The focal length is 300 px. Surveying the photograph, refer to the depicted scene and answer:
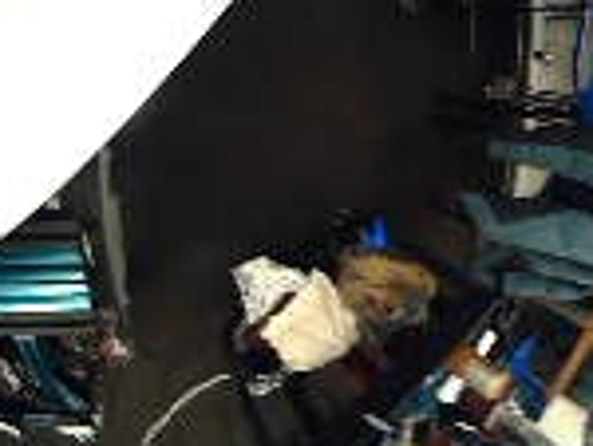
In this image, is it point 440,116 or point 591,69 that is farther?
point 440,116

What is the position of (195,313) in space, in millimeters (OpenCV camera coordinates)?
(-432, 372, 1231)

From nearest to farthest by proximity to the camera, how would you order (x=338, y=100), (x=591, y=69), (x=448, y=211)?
1. (x=591, y=69)
2. (x=338, y=100)
3. (x=448, y=211)

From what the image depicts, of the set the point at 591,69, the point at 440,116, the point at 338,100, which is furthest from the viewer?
the point at 440,116

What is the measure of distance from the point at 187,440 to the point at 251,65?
1.977m

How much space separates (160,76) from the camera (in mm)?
290

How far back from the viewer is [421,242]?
160.3 centimetres

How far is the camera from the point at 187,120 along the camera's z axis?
0.965 meters

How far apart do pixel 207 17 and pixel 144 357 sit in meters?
1.349

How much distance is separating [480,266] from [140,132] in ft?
4.565

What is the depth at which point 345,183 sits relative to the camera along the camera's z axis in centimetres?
126.9

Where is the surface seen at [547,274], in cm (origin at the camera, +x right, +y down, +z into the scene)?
(91.0, 21.6, 82.5)

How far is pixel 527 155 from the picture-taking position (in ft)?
2.580

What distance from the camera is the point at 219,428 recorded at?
1.606 meters

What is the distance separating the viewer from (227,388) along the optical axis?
1.517 m

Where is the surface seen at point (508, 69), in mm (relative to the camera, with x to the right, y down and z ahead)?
(1271, -989, 1373)

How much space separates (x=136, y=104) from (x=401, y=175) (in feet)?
4.191

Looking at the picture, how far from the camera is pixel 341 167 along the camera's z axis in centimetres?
123.7

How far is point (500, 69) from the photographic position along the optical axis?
4.445 feet

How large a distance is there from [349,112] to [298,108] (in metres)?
0.226

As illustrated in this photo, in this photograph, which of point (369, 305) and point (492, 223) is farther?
point (369, 305)

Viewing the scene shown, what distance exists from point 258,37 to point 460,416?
145.8 centimetres
